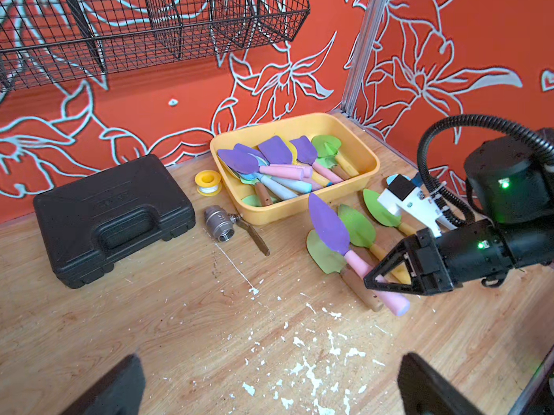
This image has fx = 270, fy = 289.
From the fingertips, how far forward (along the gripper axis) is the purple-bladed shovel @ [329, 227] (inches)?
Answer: Around 12.0 in forward.
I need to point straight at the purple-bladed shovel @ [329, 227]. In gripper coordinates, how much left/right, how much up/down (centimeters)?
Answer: Shift 9.5 cm right and 11.5 cm down.
